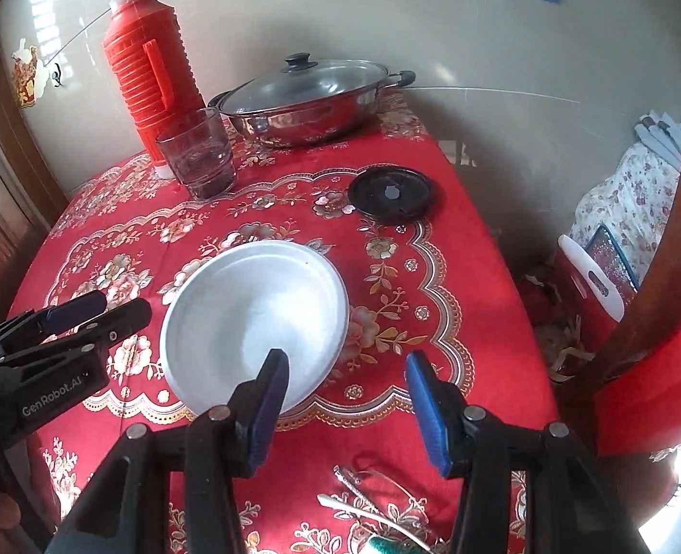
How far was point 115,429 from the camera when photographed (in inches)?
6.98

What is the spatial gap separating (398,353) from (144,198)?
45.2 cm

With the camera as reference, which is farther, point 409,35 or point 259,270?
point 409,35

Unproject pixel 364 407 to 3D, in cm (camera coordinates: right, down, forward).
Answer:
(1.5, 8.3, 17.6)

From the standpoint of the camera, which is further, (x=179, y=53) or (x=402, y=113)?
(x=402, y=113)

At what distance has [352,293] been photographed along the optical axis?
23.1 cm

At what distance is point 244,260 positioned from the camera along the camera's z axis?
21.6 centimetres

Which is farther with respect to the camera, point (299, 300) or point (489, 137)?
point (489, 137)

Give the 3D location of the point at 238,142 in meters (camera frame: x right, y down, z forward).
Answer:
(-0.174, -0.229, 0.448)

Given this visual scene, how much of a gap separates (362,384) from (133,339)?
222mm

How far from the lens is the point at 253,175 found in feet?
1.204

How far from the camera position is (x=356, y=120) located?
36.7cm

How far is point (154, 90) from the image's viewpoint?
0.303 meters

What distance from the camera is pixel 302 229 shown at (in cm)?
28.5

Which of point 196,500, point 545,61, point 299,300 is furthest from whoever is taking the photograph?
point 545,61

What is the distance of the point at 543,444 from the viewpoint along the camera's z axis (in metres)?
0.059

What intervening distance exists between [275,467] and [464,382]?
13.5cm

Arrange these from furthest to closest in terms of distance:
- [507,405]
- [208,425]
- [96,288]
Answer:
[96,288] → [507,405] → [208,425]

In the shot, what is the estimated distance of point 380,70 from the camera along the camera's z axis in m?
0.368

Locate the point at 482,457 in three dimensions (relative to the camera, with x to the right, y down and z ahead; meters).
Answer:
(0.035, 0.045, 0.058)

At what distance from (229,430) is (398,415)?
4.97 inches

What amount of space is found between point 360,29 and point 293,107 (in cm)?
30.6

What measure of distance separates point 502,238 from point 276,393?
37.91 inches
